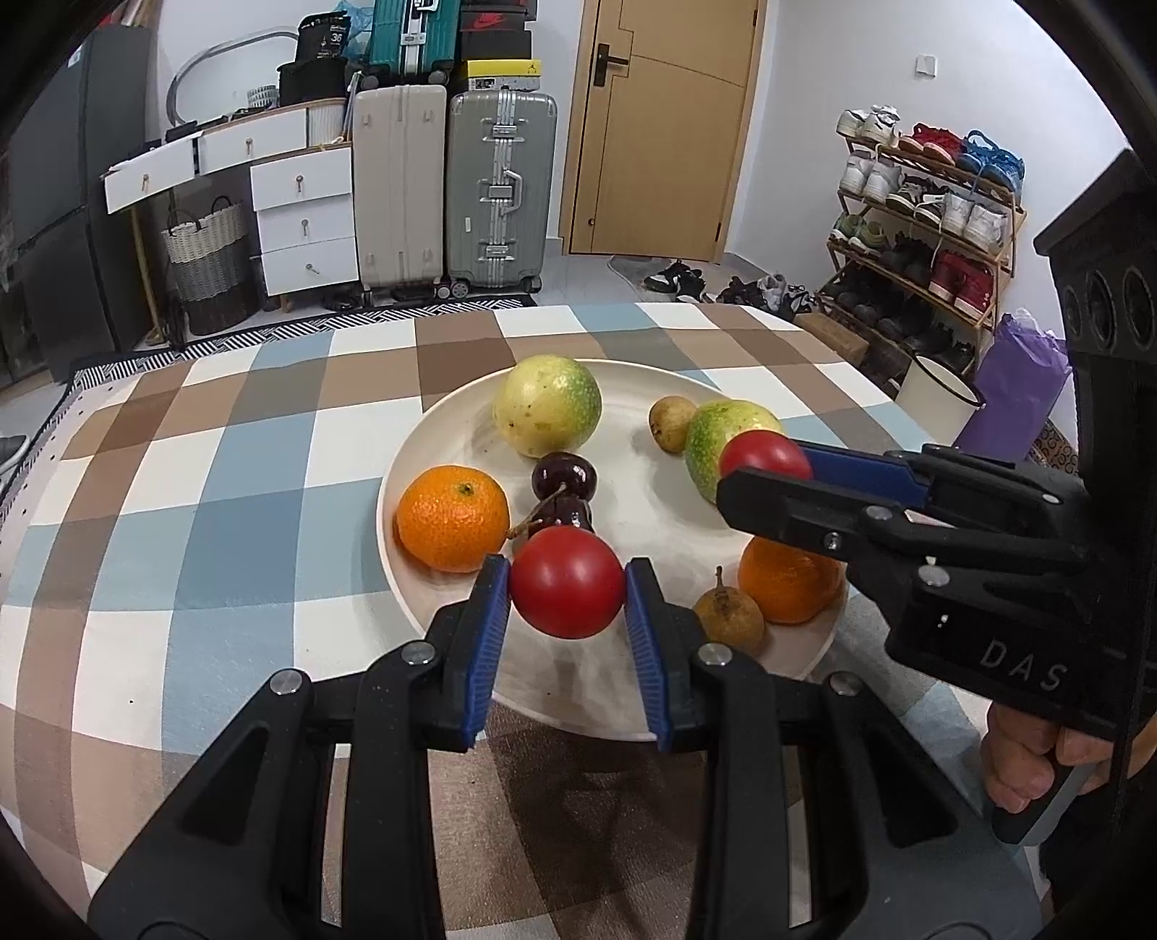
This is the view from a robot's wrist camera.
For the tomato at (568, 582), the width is 3.1 centimetres.
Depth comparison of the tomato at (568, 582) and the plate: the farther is the plate.
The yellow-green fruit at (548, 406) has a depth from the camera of 18.7 centimetres.
